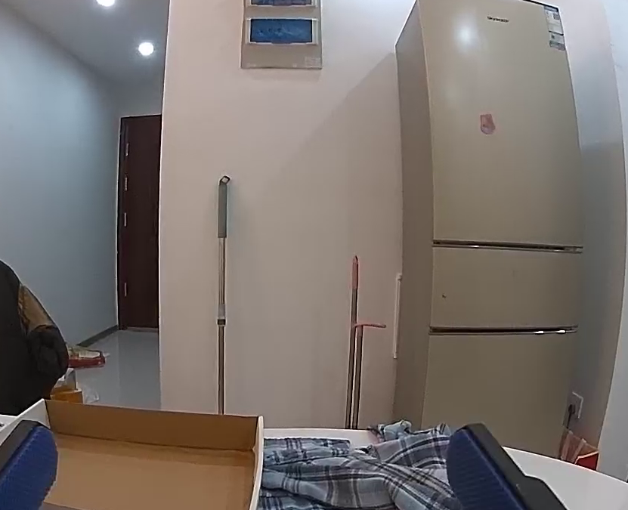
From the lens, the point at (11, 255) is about 2.52 m away.
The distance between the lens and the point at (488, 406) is 1.32 m.
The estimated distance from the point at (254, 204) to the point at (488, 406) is 1.11 m.
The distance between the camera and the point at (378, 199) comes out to 1.78 m.
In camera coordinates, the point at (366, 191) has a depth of 1.78 m.
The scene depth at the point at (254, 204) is 1.77 m.
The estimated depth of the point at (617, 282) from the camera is 1.42 m.
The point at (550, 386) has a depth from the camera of 1.32 m.
